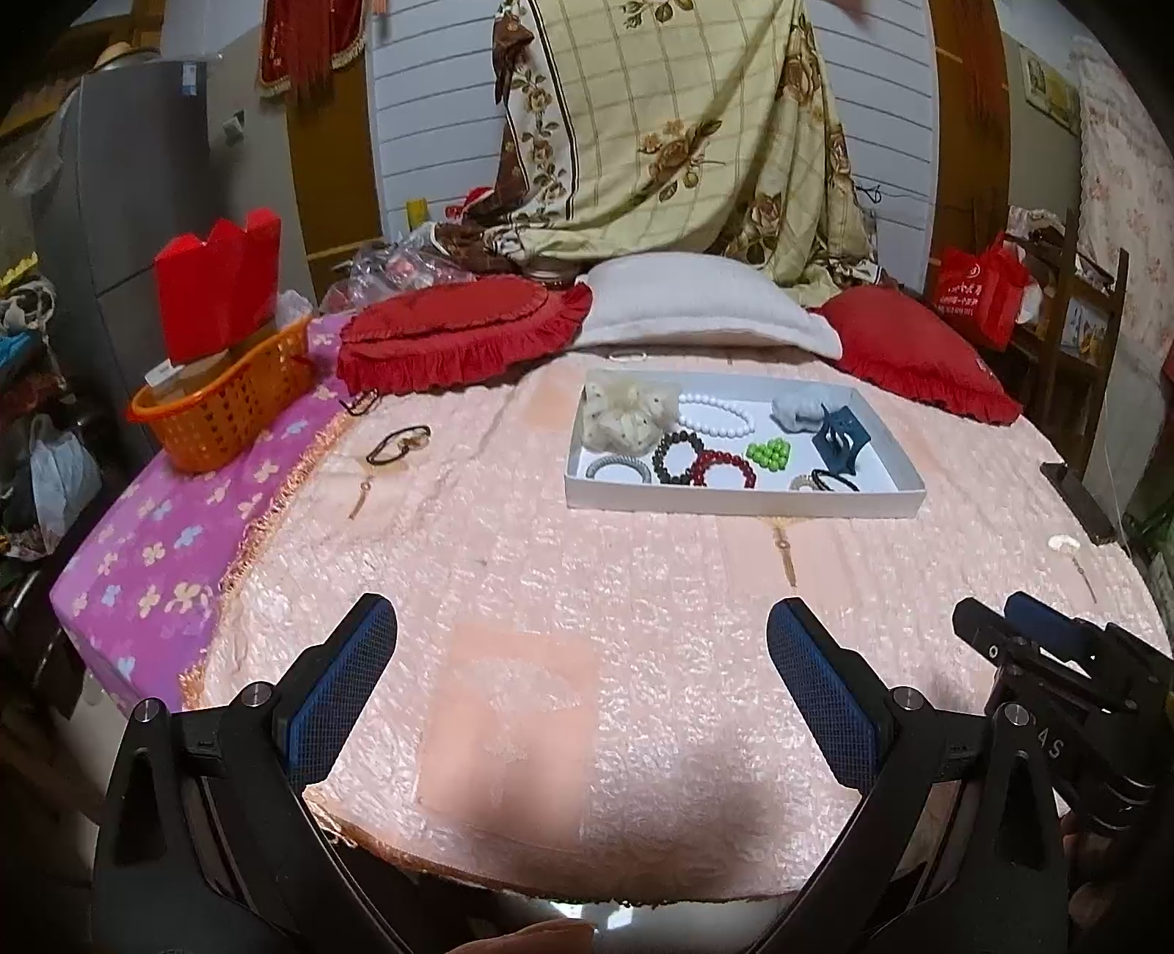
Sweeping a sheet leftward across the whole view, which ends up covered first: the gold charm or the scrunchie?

The scrunchie.

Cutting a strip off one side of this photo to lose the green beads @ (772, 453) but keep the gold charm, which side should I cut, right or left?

Right.

